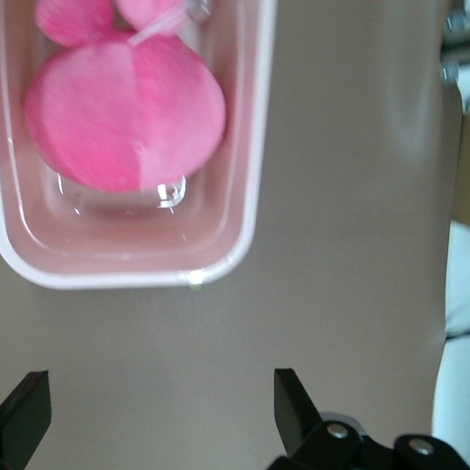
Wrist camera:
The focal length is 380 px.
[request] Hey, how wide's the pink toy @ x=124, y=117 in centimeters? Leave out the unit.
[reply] 17.5
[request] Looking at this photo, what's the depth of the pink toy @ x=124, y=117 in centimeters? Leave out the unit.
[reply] 33.7
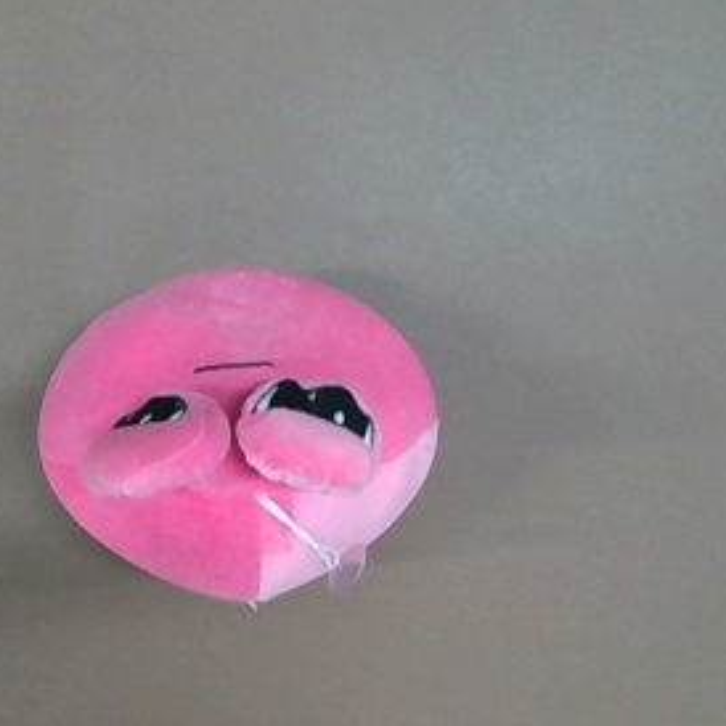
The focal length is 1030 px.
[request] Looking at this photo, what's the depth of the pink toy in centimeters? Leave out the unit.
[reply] 40.6
